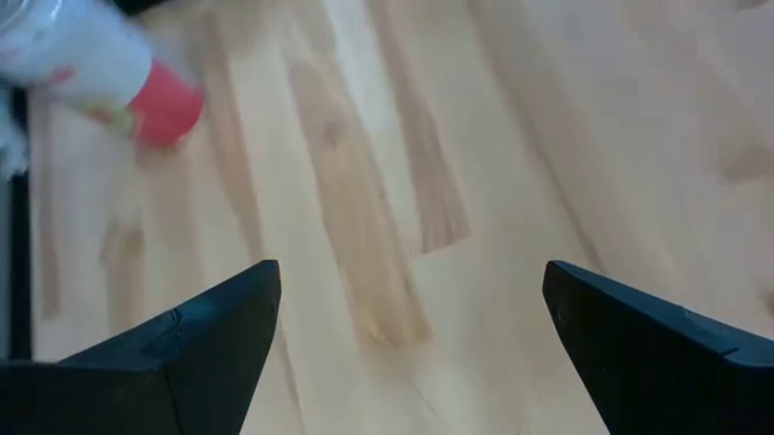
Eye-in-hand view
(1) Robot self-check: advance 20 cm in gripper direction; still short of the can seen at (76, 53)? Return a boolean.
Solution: false
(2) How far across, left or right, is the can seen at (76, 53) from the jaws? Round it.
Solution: 17 cm to the left to line up with the can seen at (76, 53).
